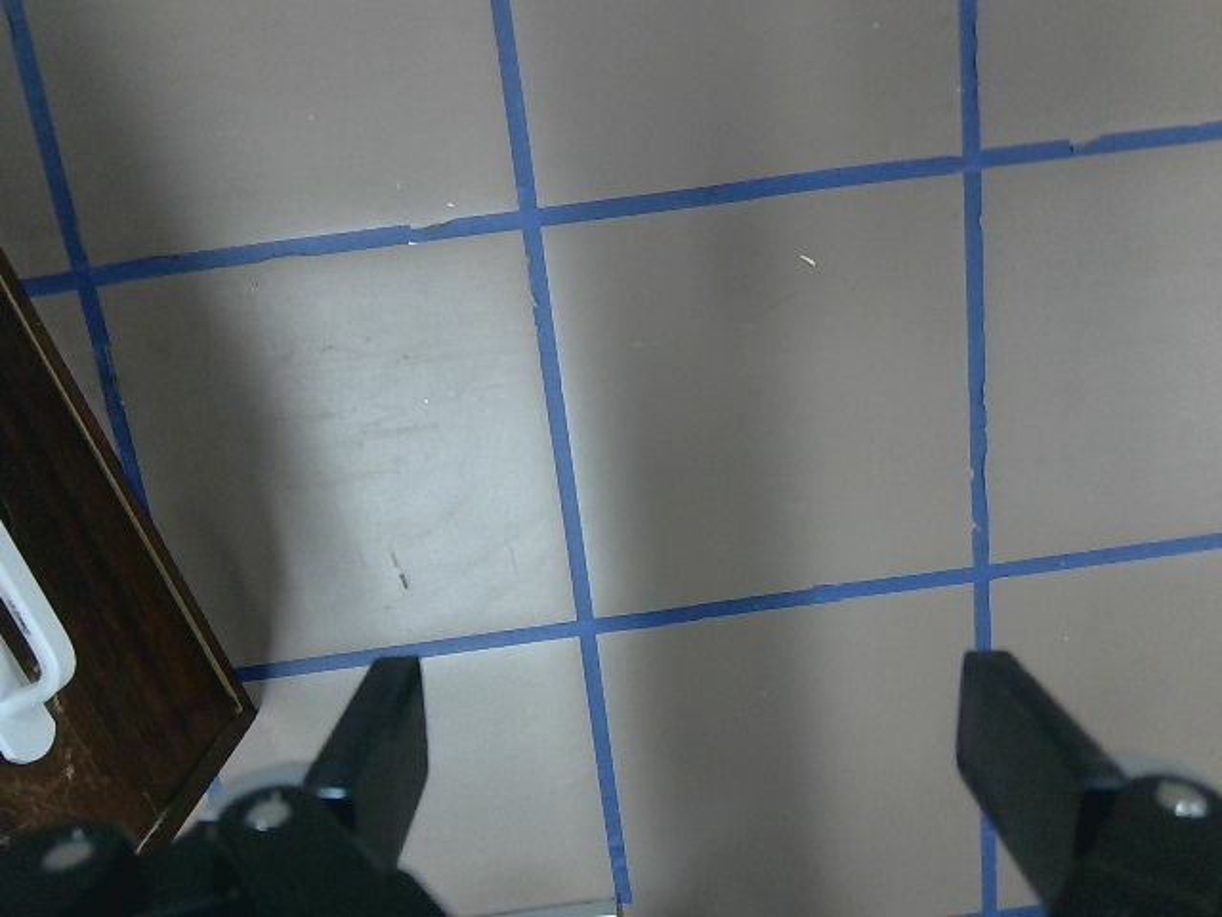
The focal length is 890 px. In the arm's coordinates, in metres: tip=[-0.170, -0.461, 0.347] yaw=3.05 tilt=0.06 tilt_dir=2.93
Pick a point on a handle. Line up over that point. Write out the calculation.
Handle: at (27, 726)
Spot straight below the gripper: (623, 393)
Gap right in the image ≈ -0.244 m
Gap up in the image ≈ -0.104 m
Image right, in the arm's axes = (cos(yaw), sin(yaw)) = (cos(3.05), sin(3.05)) = (-0.996, 0.091)
Image up, in the arm's axes = (-sin(yaw), cos(yaw)) = (-0.091, -0.996)
Move = gap right × image right + gap up × image up = -0.244 × (-0.996, 0.091) + (-0.104) × (-0.091, -0.996) = (0.252, 0.081) m
New position = tip + move = (-0.170, -0.461) + (0.252, 0.081) = (0.082, -0.380) m
Distance to move = √(0.252² + 0.081²) = 0.265 m
Already lined up (within 0.02 m)? 0.265 ≥ 0.02, so no
